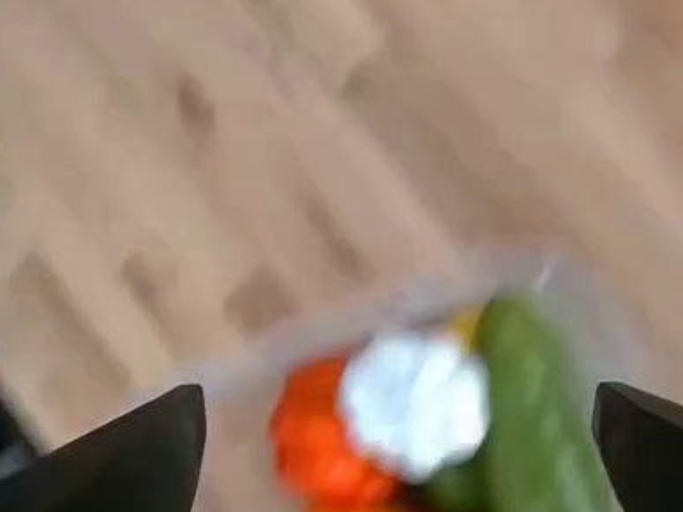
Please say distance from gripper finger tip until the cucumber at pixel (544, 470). roughly 6 inches
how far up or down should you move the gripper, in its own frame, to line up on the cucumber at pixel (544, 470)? down by 3 inches
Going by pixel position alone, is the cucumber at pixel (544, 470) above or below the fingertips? below
